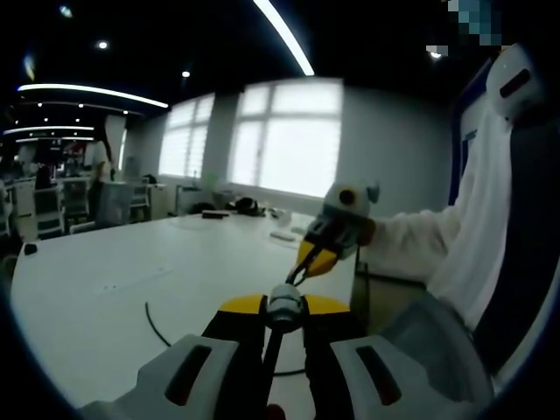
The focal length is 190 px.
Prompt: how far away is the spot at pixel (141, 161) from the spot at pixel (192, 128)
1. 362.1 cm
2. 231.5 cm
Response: 2

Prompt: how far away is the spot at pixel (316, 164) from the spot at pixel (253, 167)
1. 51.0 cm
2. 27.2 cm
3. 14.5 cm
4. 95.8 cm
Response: 4

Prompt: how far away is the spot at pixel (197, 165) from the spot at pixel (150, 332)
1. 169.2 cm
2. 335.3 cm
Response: 2

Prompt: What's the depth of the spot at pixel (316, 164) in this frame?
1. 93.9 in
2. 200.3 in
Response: 1

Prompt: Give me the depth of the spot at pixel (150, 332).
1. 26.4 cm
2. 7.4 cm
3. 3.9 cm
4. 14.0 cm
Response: 1

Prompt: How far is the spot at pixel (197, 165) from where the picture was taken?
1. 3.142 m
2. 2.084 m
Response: 1

